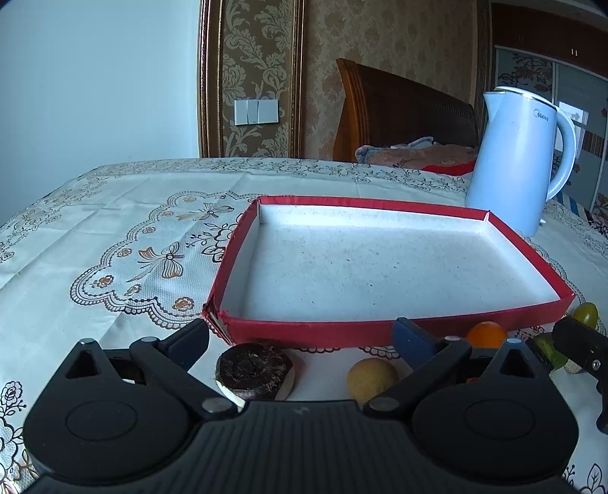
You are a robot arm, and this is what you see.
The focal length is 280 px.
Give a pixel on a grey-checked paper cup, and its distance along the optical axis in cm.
No grey-checked paper cup in view, so I can't say.
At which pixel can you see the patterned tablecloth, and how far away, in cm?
(113, 243), 28.7 cm
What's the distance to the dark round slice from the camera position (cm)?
Roughly 14.3 cm.
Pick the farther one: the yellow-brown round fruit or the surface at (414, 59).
The surface at (414, 59) is further away.
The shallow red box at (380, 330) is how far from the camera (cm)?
That's 16.7 cm.
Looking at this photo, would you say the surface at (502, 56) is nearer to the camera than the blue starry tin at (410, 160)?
I don't see any blue starry tin in this image.
